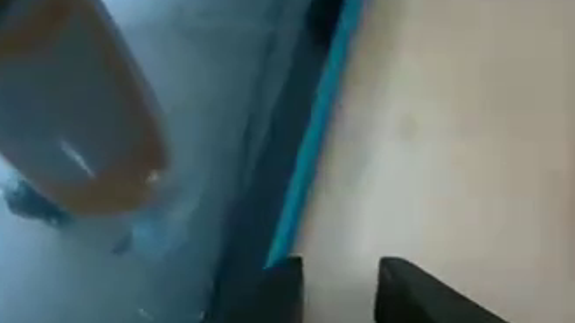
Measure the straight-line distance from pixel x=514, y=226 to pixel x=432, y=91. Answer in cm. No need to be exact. 4 cm.
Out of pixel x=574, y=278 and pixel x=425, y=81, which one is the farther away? Pixel x=425, y=81.
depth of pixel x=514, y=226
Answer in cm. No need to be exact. 13 cm.
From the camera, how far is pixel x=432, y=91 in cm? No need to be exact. 16 cm.
